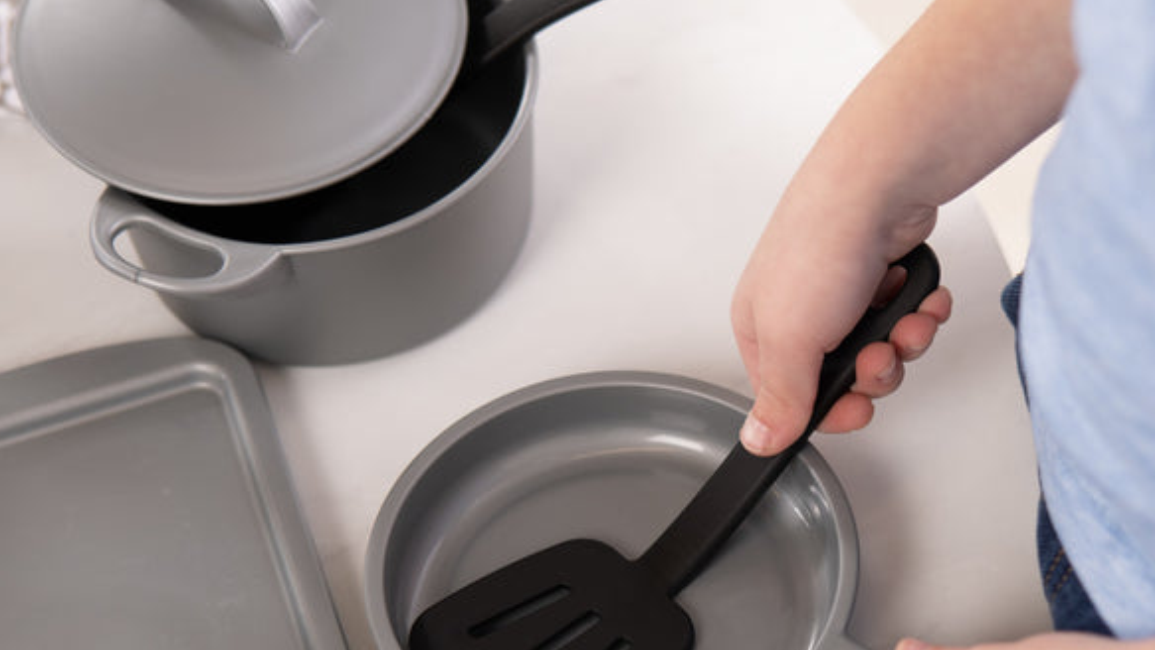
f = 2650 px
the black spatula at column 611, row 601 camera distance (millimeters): 751
